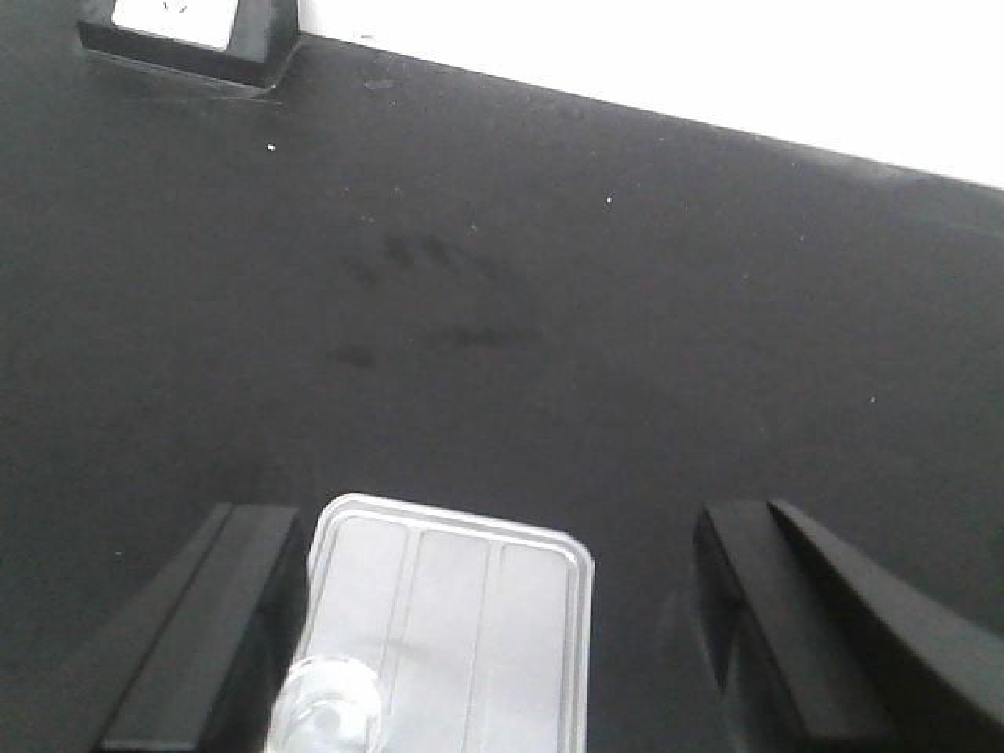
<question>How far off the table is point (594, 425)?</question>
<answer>It's 0.0 cm up.</answer>
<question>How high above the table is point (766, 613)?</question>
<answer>It's 31.5 cm up.</answer>
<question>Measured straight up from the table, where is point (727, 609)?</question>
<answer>It's 30.7 cm up.</answer>
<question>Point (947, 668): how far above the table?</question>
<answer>It's 33.2 cm up.</answer>
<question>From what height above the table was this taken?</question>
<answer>It's 39.7 cm up.</answer>
